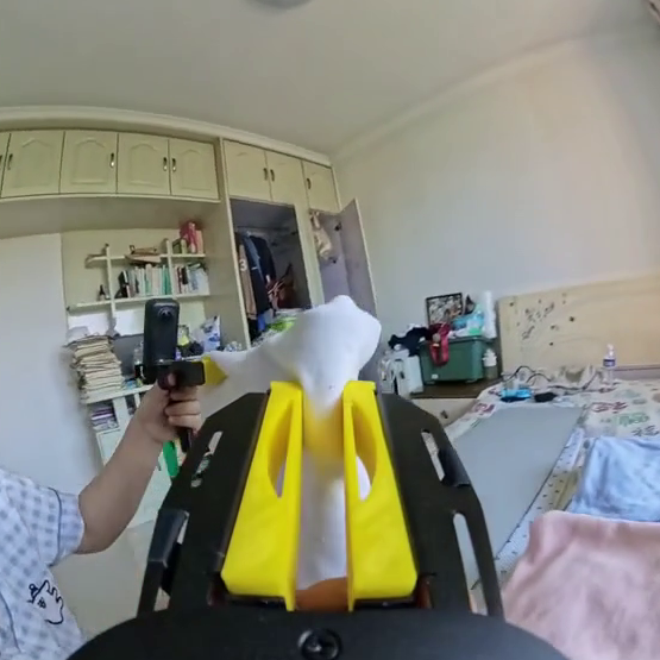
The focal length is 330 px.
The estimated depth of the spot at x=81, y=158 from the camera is two hundred fifty-eight centimetres.
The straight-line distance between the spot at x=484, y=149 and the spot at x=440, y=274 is one hundred forty-seven centimetres.
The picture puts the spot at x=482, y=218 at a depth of three hundred twenty-four centimetres.
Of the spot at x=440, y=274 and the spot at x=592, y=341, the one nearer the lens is the spot at x=592, y=341.
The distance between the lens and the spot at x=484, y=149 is three hundred eleven centimetres.
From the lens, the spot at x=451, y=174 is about three hundred forty-one centimetres away.
